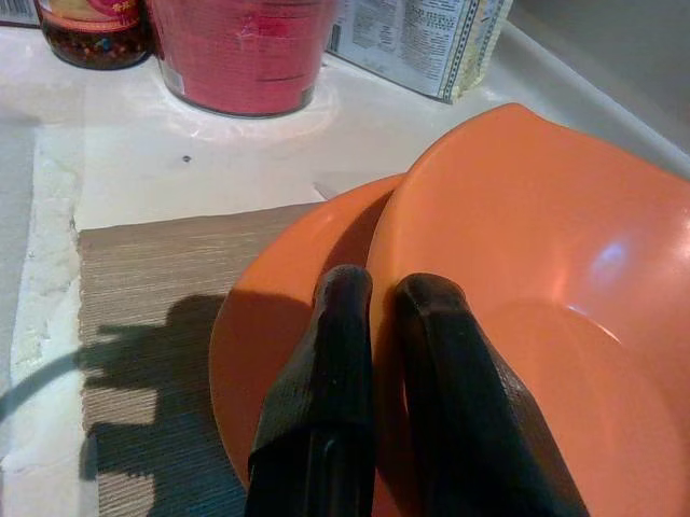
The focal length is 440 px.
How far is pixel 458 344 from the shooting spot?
0.070 m

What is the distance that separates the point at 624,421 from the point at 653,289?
0.187 feet

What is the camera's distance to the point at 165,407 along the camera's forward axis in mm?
147

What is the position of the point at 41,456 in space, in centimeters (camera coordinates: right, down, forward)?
(-9.4, 6.0, 13.1)

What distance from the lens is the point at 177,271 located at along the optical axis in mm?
186

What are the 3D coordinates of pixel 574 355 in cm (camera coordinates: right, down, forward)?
(8.6, 3.7, 16.6)

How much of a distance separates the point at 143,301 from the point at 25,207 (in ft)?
0.262

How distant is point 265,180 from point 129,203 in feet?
0.229

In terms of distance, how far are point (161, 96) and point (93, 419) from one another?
0.215 m

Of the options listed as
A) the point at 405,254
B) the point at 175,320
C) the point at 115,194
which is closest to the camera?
the point at 405,254

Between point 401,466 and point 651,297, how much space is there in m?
0.154

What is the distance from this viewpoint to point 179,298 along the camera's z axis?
177 millimetres

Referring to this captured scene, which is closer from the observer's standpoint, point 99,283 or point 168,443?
point 168,443

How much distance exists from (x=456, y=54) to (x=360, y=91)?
74mm

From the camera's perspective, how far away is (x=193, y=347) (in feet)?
0.535

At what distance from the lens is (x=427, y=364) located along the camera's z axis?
70 mm

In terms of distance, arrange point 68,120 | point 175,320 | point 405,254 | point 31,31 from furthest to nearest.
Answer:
point 31,31 > point 68,120 > point 175,320 > point 405,254

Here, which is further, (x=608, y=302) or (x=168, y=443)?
(x=608, y=302)

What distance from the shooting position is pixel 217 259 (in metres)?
0.194

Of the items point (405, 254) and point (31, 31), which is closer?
point (405, 254)

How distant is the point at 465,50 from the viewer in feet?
1.001

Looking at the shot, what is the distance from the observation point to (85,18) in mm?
253

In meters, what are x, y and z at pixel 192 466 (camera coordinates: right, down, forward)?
(-0.049, 0.066, 0.136)
